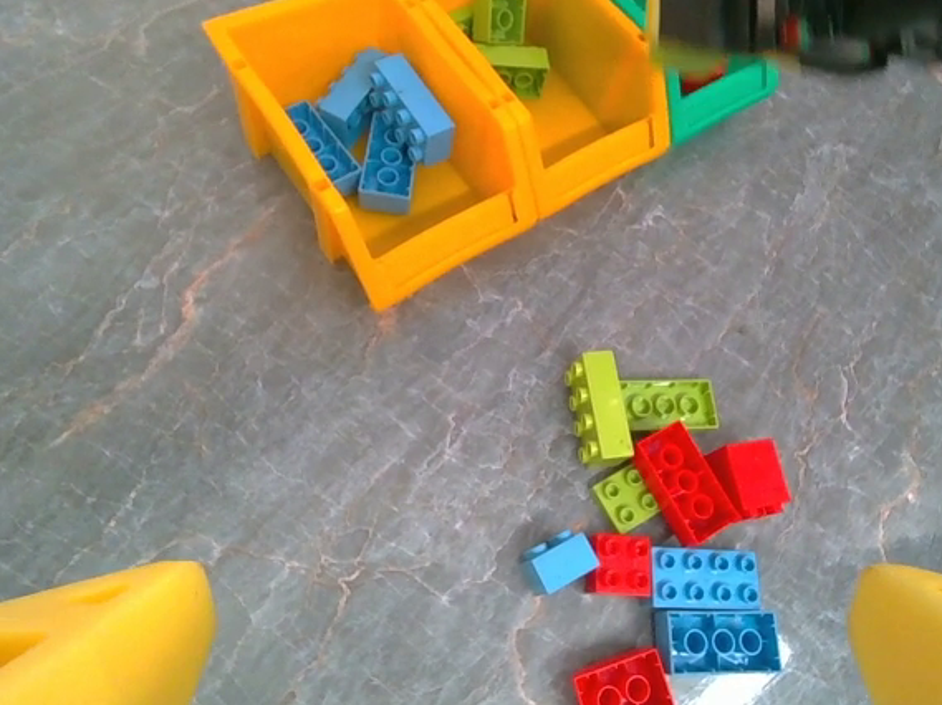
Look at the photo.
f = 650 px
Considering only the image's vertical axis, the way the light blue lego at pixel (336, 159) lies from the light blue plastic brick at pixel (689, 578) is up.
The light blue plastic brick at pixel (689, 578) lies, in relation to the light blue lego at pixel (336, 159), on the right side of it in the image.
